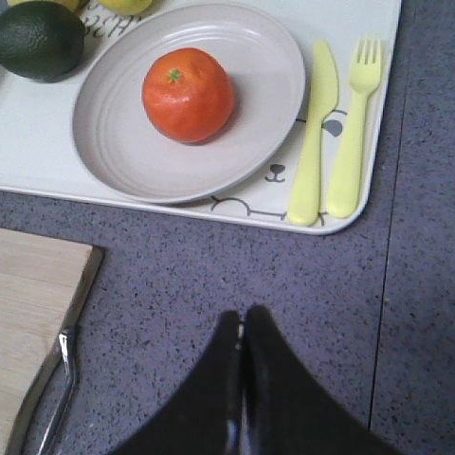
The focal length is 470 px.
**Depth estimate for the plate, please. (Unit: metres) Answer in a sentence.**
The camera sees the plate at a depth of 0.387m.

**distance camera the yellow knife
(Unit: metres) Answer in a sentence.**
Looking through the camera, the yellow knife is about 0.363m away.

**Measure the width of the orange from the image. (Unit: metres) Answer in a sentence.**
The real-world width of the orange is close to 0.067m.

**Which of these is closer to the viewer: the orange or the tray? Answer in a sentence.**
Of the orange and the tray, the camera is closer to the orange.

